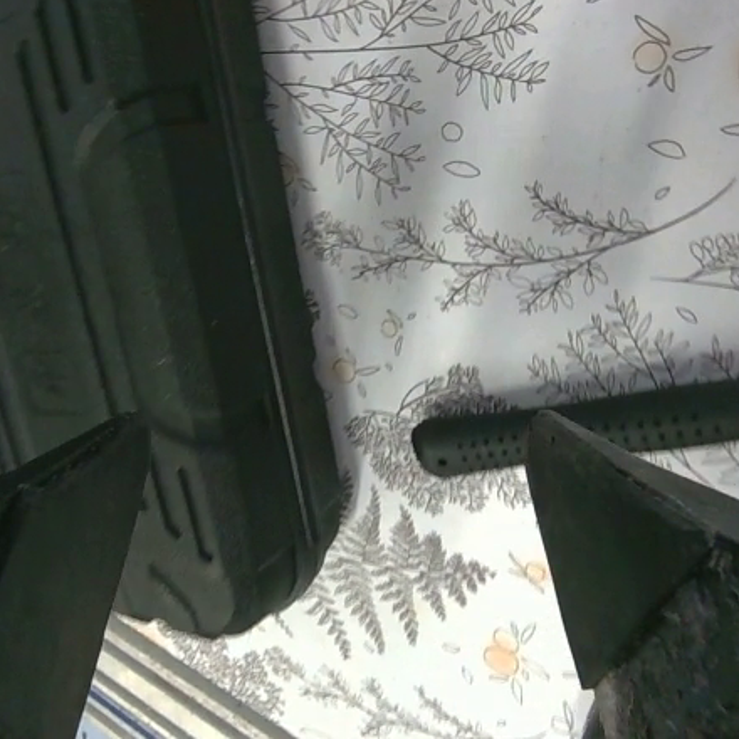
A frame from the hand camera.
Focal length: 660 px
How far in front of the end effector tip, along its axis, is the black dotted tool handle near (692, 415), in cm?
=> 1.4 cm
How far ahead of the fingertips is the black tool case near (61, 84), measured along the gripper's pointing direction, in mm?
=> 86 mm
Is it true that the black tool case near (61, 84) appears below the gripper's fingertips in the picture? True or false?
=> False
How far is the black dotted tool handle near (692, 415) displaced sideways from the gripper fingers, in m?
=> Right 0.093 m
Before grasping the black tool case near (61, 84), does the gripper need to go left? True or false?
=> True
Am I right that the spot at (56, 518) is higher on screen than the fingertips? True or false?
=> False
